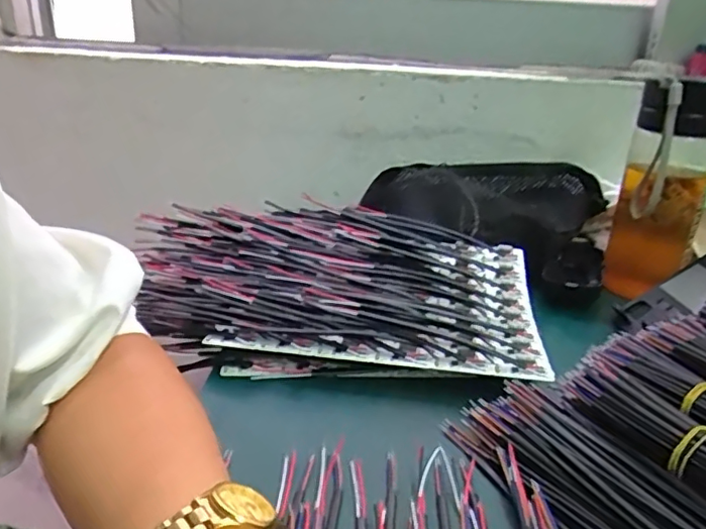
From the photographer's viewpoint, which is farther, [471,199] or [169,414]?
[471,199]

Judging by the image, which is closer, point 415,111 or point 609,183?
point 609,183

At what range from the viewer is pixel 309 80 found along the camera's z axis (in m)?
0.690

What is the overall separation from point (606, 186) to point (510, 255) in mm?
162

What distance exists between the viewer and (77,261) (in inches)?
12.91

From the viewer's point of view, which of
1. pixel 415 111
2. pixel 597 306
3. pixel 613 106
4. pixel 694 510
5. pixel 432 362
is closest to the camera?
pixel 694 510

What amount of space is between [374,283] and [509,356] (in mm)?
140

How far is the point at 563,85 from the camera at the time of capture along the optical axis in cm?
63.1

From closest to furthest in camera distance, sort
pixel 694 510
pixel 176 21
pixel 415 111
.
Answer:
1. pixel 694 510
2. pixel 415 111
3. pixel 176 21

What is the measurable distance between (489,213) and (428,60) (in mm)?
233

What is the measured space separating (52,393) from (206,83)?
0.497m

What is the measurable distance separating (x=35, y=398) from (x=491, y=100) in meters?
0.576

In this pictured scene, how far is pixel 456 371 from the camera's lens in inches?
15.35

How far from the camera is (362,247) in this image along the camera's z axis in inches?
21.54

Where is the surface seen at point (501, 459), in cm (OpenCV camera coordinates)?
(8.3, 11.0, 32.4)

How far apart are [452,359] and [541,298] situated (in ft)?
0.597

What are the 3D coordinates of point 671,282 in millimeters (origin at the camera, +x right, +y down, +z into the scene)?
(267, 15, 485)

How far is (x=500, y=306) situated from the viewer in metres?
0.479

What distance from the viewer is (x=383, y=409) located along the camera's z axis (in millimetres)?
380

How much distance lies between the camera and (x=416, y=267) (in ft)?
1.697

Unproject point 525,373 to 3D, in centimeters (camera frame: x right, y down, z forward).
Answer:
(11.4, 7.1, 38.0)

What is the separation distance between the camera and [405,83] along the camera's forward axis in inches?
26.97

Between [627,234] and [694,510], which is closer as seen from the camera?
[694,510]
